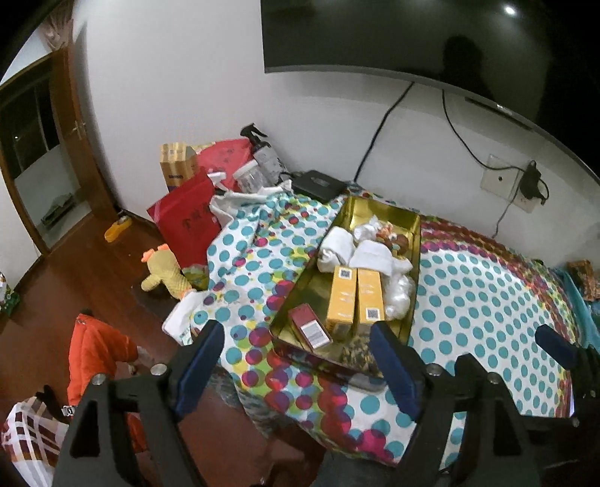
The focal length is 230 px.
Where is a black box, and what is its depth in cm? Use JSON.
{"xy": [317, 183], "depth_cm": 53.2}
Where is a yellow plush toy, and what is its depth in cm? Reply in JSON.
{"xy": [165, 273], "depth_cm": 49.6}
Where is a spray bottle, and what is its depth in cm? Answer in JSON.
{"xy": [262, 157], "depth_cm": 55.1}
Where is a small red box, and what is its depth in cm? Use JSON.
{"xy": [309, 326], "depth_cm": 26.5}
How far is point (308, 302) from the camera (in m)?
0.324
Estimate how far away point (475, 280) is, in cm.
34.4
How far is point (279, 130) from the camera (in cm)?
55.2
